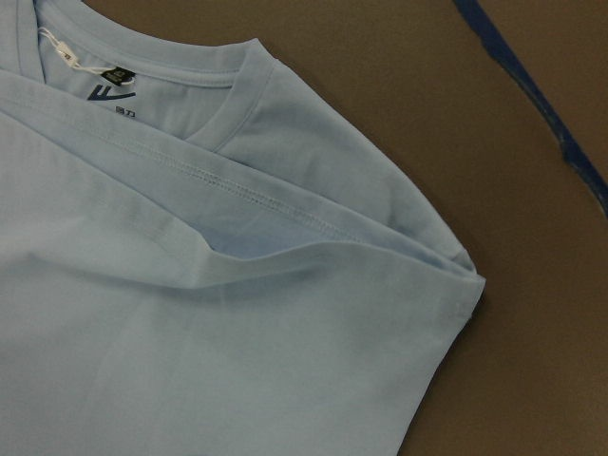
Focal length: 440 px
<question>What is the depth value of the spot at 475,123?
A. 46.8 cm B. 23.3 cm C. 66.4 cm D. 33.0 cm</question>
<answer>B</answer>
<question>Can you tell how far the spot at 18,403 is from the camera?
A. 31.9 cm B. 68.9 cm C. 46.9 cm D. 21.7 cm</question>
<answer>A</answer>
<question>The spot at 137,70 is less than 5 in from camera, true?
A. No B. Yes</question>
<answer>A</answer>
